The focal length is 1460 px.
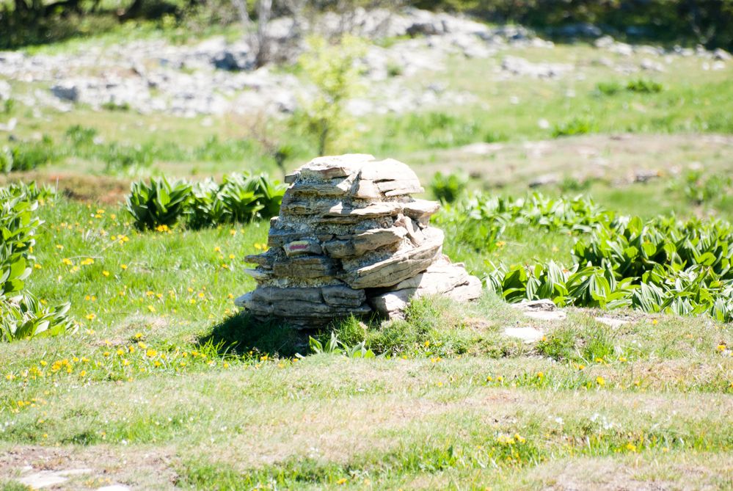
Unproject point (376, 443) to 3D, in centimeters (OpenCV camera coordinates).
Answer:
(6, 124, 919)

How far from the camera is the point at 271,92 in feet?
147

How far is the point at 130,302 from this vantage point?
52.3 ft

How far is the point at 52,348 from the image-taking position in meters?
12.9

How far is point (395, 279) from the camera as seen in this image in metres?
13.5

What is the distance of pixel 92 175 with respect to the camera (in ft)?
86.1

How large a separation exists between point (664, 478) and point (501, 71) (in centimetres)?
4456

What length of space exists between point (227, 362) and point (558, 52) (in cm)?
4640

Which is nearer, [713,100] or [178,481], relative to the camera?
[178,481]

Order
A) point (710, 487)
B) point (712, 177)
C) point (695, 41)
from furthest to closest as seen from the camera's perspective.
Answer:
point (695, 41) > point (712, 177) > point (710, 487)

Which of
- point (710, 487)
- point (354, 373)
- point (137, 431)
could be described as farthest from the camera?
point (354, 373)

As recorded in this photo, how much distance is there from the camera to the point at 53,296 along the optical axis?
53.0ft

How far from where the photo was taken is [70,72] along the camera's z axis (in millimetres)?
46156

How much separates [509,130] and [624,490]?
32.1 m

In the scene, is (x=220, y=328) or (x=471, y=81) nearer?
(x=220, y=328)

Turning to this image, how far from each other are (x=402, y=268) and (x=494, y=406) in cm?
338

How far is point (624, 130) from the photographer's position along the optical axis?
3866 centimetres

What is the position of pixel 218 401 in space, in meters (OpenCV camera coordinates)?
(-1.08, 1.13, 10.65)

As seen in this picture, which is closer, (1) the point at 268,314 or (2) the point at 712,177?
(1) the point at 268,314

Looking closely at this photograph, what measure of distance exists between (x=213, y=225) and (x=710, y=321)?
339 inches

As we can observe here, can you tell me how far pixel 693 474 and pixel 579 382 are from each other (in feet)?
10.7

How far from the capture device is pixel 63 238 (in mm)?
18891

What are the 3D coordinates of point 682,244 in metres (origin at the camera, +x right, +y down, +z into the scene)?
(3.76, -0.01, 17.39)
